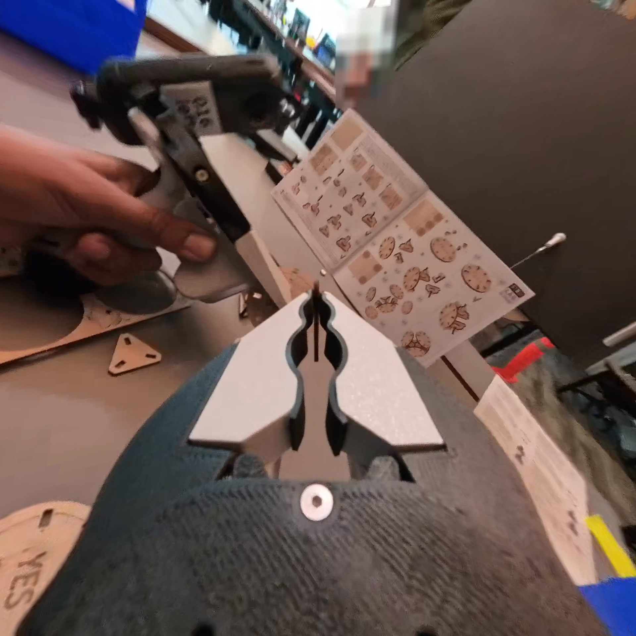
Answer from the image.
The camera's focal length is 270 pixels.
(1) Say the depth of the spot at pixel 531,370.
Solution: 333.9 cm.
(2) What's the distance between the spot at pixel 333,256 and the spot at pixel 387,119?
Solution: 22.0 cm.
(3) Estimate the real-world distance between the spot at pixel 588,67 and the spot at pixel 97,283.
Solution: 55.1 cm.
